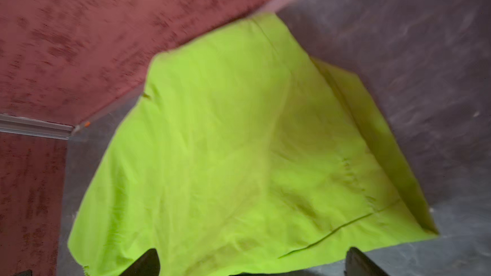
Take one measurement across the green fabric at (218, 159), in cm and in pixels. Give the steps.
True size ≈ 25.3 cm
Edge pixels: (171, 51), (268, 273)
Size in pixels = √((268 - 171)² + (273 - 51)²) = 242 px
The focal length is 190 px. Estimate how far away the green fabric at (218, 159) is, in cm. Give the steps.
Depth = focal length × true size / size in pixels = 190 × 25.3 / 242 = 19.9 cm
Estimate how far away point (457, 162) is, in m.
0.122
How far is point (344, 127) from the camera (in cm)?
14.5
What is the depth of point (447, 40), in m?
0.130
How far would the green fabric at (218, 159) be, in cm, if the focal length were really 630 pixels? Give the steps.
Depth = focal length × true size / size in pixels = 630 × 25.3 / 242 = 65.9 cm
